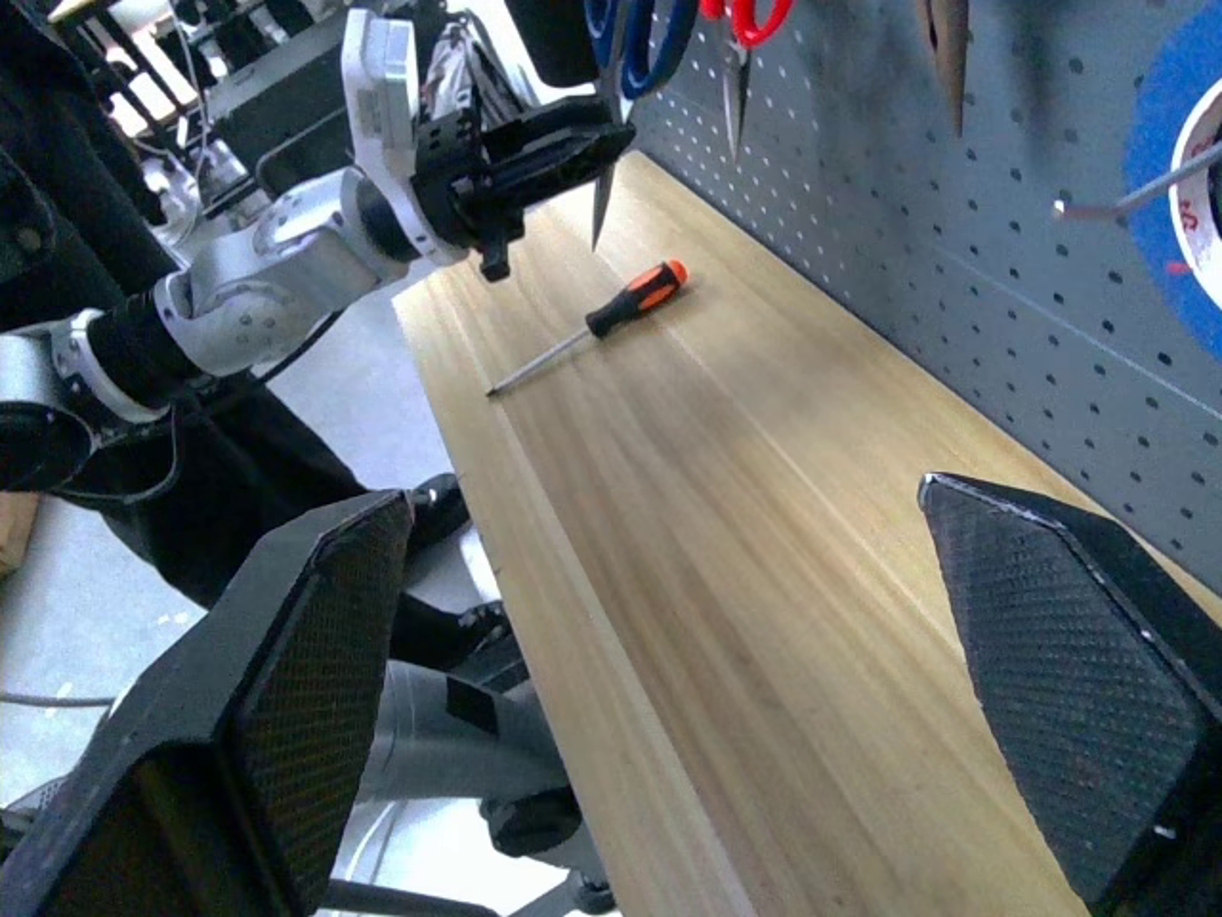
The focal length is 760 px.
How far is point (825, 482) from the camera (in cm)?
43.2
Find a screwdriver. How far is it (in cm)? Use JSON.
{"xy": [655, 287], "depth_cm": 57.6}
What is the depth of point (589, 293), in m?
0.637
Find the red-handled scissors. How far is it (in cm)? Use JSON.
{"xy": [745, 33], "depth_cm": 35.1}
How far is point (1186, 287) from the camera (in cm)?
23.3
